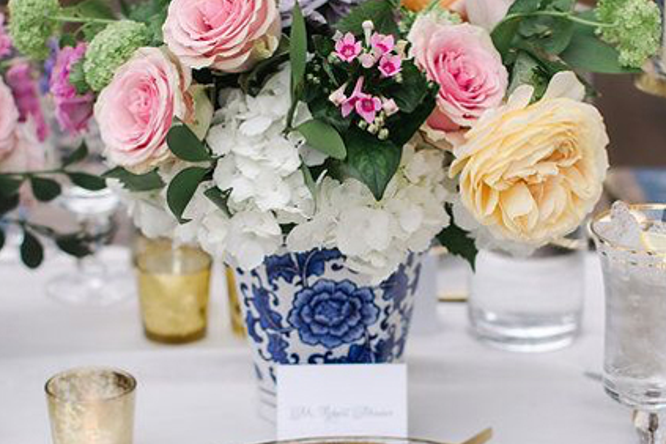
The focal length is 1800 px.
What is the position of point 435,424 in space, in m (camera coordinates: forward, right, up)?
(1.39, 0.08, -0.16)

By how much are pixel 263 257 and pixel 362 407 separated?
131 millimetres

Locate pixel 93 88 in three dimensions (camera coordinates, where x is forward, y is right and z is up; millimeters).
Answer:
(1263, -167, 93)

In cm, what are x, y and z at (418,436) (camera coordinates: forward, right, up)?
(136, 6, -16)

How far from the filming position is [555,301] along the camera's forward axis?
60.8 inches

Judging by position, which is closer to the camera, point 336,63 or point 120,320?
point 336,63

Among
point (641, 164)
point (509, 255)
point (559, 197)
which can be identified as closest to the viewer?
point (559, 197)

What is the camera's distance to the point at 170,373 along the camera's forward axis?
1.48 m

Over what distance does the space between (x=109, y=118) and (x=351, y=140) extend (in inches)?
6.4

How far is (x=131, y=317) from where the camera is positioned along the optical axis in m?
1.61

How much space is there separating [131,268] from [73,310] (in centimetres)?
12

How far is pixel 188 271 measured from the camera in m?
1.51

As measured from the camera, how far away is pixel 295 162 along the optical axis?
1200 millimetres

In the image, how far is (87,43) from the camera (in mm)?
1316

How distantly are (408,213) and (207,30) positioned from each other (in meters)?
0.19

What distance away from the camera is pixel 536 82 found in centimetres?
127

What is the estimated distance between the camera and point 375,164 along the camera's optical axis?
1191 mm

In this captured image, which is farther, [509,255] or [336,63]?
[509,255]

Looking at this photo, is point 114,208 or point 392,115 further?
point 114,208

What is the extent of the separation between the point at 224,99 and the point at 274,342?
0.21 meters

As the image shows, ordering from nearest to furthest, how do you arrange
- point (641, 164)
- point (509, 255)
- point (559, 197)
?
1. point (559, 197)
2. point (509, 255)
3. point (641, 164)

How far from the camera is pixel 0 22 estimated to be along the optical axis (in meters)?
1.51

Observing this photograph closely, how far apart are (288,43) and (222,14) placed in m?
0.06
